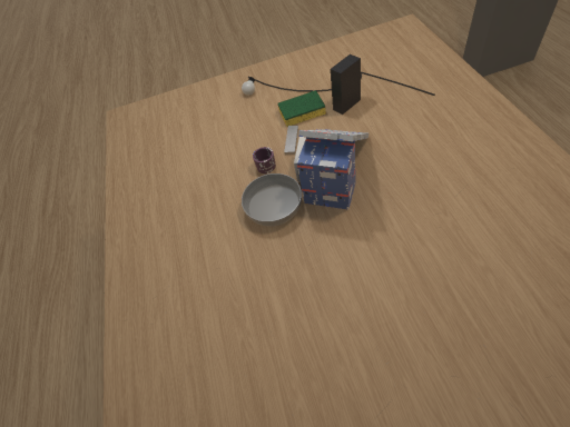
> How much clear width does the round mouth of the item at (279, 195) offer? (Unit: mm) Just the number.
116
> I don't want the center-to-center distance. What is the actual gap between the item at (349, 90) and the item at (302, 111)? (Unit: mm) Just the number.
19
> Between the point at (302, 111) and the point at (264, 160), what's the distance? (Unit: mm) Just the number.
154
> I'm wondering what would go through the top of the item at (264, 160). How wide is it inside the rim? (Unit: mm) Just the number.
38
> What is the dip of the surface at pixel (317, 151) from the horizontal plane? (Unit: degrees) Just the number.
0
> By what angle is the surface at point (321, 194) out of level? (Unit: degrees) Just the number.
90
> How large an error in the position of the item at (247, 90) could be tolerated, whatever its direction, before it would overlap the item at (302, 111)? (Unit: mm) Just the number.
101
